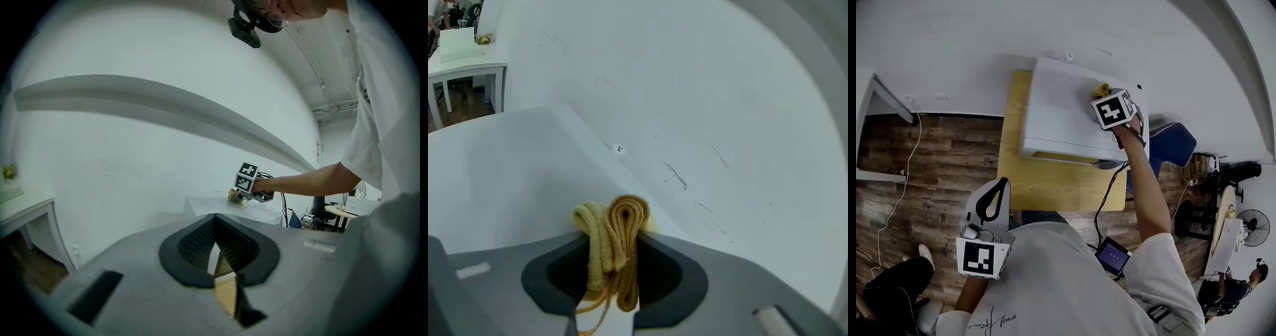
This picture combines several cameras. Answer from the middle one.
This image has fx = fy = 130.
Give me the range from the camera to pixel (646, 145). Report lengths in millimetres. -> about 307 millimetres
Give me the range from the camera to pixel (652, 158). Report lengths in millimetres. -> about 311 millimetres
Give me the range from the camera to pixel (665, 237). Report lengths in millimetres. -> about 93 millimetres
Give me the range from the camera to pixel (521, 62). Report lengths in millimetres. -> about 393 millimetres
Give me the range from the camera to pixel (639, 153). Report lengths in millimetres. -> about 322 millimetres
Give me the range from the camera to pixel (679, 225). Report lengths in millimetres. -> about 343 millimetres
